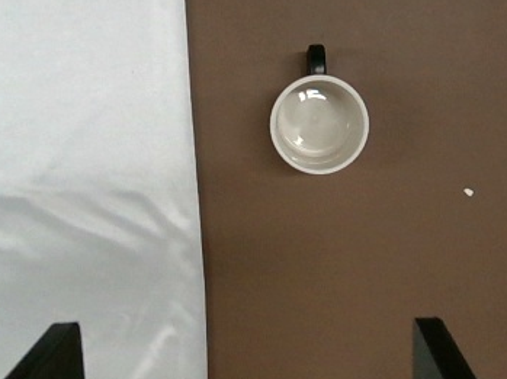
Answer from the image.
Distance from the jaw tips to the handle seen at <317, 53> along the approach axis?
42.9 centimeters.

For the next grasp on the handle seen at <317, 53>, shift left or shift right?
Right.

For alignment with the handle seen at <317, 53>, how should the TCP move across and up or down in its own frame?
4.6 centimeters to the right; 8.4 centimeters up.

